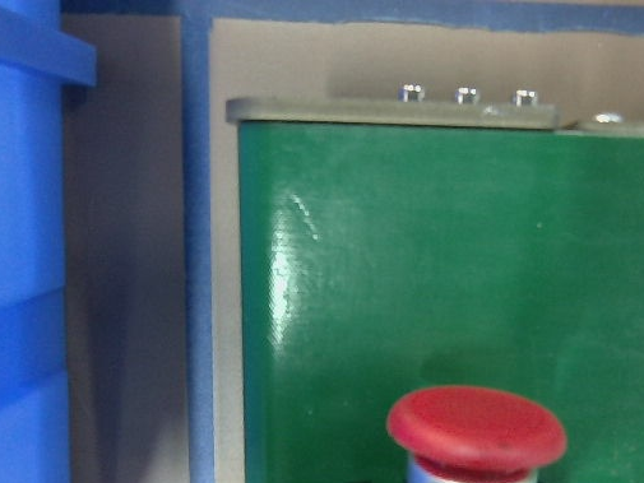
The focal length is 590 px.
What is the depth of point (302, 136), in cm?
14.7
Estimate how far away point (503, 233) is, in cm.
15.3
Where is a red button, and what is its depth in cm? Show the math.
Position in the image: (472, 433)
Endpoints: (392, 435), (564, 435)
Size in the image = 564 - 392 = 172 px
Physical size ≈ 3.9 cm
Depth = focal length × physical size / size in the image = 590 × 3.9 / 172 = 13.4 cm
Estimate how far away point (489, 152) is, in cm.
14.7
